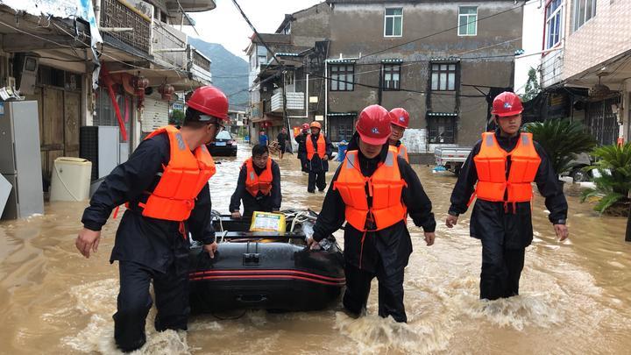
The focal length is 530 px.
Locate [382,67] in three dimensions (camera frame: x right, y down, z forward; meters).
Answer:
(3.91, -6.39, 30.80)

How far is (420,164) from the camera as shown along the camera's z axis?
89.9 ft

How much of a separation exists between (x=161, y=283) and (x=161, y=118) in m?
20.0

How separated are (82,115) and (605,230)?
11800mm

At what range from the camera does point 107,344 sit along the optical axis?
362cm

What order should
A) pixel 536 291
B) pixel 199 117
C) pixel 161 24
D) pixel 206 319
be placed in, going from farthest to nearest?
1. pixel 161 24
2. pixel 536 291
3. pixel 206 319
4. pixel 199 117

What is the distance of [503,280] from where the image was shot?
4.46m

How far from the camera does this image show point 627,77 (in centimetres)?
1302

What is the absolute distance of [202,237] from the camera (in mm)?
3816

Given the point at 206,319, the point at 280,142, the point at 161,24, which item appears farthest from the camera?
the point at 280,142

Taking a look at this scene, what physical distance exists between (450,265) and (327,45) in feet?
86.1

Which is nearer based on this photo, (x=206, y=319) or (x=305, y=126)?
(x=206, y=319)

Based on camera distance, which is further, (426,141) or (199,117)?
(426,141)

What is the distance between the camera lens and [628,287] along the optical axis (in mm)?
5422

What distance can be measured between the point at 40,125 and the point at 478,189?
32.6 ft

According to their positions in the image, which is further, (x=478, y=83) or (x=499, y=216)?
(x=478, y=83)

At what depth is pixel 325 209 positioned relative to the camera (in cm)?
410

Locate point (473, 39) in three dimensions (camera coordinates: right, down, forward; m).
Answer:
(9.12, -7.94, 30.44)

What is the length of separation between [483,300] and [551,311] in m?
0.59

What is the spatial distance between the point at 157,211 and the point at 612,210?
9.20 m

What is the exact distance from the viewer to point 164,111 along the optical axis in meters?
23.0

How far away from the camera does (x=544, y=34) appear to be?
1980cm

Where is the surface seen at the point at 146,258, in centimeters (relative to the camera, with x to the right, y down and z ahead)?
(-105, 50, 327)
